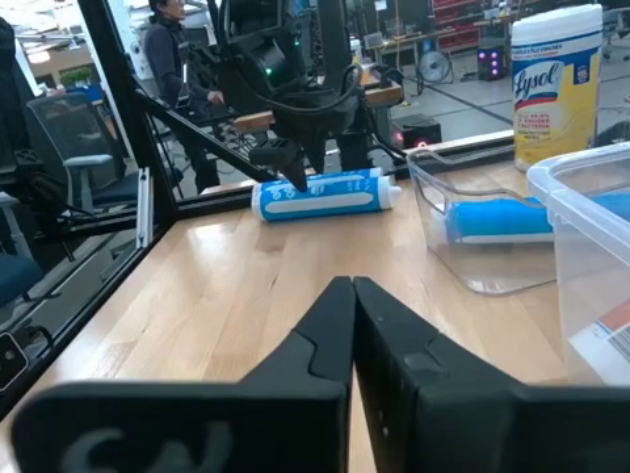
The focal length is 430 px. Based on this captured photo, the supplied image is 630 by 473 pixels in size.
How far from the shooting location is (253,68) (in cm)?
45.5

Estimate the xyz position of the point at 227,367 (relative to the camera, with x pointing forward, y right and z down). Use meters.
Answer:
(0.379, -0.078, 0.116)

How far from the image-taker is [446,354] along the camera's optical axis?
0.227 ft

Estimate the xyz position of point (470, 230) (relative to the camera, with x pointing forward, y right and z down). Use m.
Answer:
(0.463, 0.167, -0.007)

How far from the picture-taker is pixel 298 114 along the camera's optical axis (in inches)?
20.03

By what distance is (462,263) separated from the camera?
455 millimetres

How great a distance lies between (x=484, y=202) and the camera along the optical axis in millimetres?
472

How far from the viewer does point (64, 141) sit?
7.736ft

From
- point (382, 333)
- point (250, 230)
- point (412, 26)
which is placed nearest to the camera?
point (382, 333)

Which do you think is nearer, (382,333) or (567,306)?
(382,333)

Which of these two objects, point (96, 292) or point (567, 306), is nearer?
point (567, 306)

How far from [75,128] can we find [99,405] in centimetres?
283.6

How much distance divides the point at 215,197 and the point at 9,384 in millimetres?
482

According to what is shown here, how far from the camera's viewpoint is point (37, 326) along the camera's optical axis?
464 mm

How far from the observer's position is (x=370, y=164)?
0.74m

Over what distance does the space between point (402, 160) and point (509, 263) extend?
371mm

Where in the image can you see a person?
(166, 54)

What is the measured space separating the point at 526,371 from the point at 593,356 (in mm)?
70
